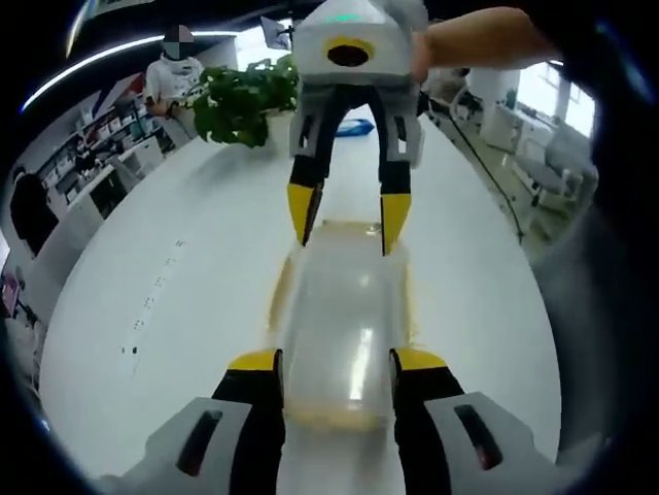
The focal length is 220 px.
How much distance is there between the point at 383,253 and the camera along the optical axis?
16.5 cm

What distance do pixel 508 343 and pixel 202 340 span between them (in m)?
0.367

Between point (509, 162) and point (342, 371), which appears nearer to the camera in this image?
point (342, 371)

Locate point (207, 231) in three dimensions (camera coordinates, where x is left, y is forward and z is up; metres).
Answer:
(0.229, 0.341, 0.028)

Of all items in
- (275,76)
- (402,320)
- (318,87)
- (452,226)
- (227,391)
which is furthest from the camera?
(275,76)

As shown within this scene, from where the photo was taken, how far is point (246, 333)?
8.58 inches

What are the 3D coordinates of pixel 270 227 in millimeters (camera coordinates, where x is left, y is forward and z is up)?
(104, 335, 31)

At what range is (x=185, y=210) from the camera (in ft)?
1.298

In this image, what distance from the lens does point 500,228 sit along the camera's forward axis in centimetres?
30.8

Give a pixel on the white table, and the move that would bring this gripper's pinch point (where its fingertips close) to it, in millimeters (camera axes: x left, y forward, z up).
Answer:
[165,309], offset (244, 109, -40)

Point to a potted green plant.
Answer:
[242,98]

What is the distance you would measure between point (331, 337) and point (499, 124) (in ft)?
12.687

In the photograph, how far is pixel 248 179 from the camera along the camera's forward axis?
0.453 metres

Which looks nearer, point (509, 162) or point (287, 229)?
point (287, 229)

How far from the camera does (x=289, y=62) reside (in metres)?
0.404

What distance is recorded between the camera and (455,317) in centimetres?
21.7

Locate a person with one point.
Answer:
(175,72)

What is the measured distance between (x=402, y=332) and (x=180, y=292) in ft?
0.987

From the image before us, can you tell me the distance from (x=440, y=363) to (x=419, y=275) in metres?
0.190

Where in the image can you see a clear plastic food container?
(345, 309)

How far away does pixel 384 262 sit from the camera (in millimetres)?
278
